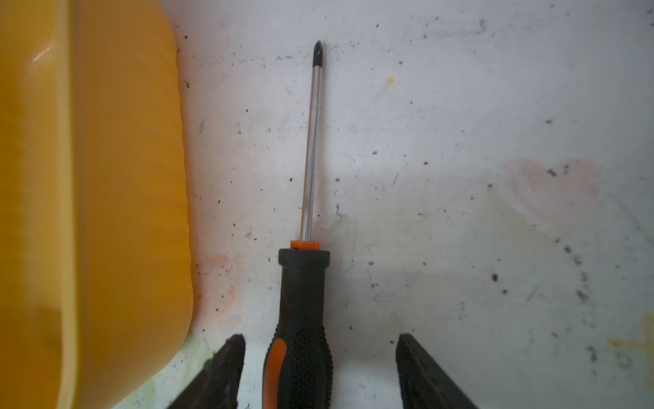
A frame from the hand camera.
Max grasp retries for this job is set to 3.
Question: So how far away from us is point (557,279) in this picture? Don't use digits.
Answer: ten centimetres

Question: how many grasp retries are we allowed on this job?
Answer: 3 retries

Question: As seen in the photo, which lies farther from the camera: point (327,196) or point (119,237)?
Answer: point (327,196)

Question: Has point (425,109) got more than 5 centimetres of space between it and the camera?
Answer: yep

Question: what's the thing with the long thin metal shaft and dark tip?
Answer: a screwdriver

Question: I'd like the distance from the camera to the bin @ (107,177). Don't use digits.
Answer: nine centimetres

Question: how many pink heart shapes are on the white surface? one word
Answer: One

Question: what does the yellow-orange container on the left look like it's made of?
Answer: It looks like it's made of plastic.

